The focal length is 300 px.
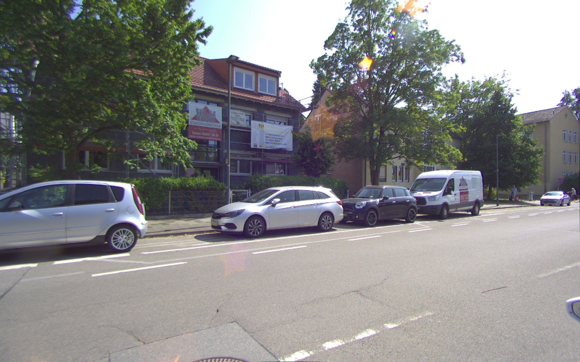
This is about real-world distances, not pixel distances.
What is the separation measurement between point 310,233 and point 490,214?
11.6 meters

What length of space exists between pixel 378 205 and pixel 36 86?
40.6 ft

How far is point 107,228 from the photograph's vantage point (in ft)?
21.4

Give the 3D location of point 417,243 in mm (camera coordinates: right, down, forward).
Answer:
(3230, 1504, 7665)

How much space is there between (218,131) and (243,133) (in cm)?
236

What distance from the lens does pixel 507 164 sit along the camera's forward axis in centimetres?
3113

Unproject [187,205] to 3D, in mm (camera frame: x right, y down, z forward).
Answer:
(-4418, 898, 12557)

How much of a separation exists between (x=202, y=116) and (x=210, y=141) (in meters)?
2.89

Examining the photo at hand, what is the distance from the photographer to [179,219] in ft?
35.6

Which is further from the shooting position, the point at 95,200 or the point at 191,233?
the point at 191,233

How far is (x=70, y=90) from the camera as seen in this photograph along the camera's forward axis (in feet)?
28.0

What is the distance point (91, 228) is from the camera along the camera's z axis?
20.5 feet

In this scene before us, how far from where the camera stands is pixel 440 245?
7.38 m

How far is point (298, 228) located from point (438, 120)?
18.2 m

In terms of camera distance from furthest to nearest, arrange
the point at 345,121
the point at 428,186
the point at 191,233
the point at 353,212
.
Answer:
the point at 345,121 > the point at 428,186 > the point at 353,212 > the point at 191,233

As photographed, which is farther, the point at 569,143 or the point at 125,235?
the point at 569,143

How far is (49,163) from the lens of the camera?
12.1m

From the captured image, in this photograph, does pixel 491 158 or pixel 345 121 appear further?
pixel 491 158

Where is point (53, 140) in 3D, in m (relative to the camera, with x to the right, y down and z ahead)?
(-7.58, -1.31, 9.44)

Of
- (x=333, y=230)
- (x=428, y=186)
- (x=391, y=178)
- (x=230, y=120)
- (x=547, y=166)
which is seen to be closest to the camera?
(x=333, y=230)

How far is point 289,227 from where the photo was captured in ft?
33.7

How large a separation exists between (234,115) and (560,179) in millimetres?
55956

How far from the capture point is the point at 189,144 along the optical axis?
11997 mm
